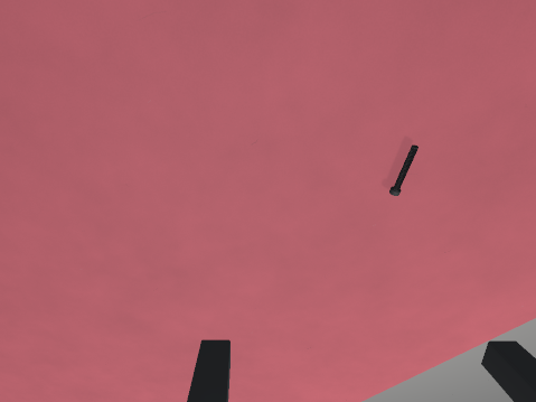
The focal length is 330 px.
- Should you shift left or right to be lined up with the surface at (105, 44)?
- Left.
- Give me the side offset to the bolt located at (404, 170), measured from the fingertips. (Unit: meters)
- 0.058 m right.
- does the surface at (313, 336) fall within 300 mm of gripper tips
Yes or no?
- Yes.
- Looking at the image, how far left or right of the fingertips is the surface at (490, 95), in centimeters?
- 9.1 cm right.
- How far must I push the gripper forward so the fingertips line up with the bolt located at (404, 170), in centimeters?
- 10.9 cm.
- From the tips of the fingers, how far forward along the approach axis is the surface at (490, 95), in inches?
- 3.9 in.
